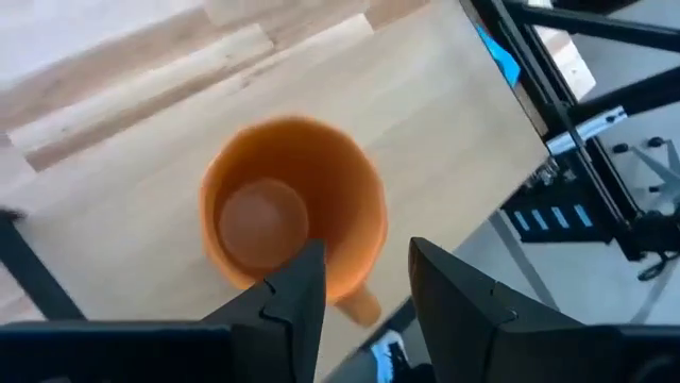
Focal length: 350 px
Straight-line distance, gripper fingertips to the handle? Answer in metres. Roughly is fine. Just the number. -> 0.18
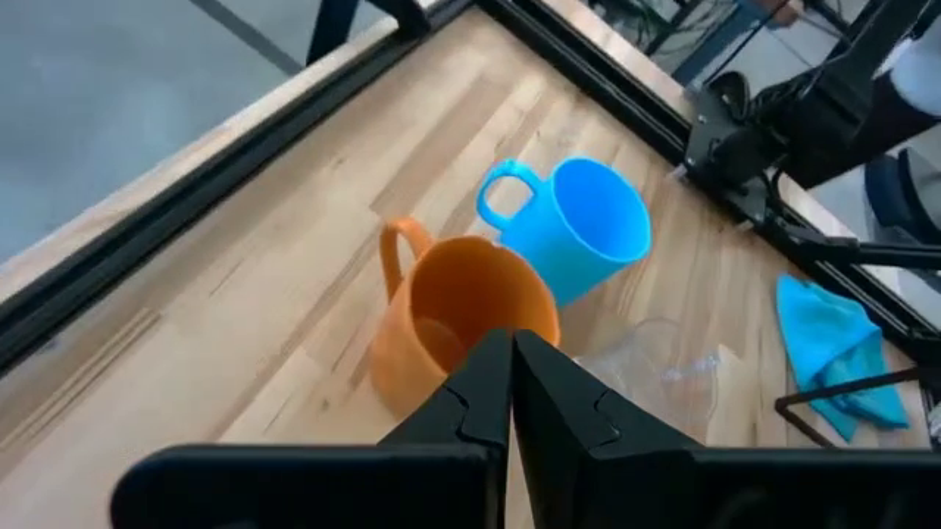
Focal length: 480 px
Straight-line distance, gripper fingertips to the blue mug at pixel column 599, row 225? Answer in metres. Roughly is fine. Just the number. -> 0.29
